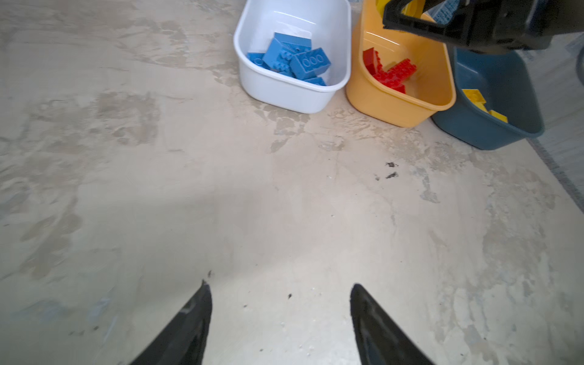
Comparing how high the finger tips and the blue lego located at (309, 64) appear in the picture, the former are lower.
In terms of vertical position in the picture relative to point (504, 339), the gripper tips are further up.
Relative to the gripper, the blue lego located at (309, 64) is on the right.
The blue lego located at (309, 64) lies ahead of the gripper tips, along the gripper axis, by 29.0 centimeters.
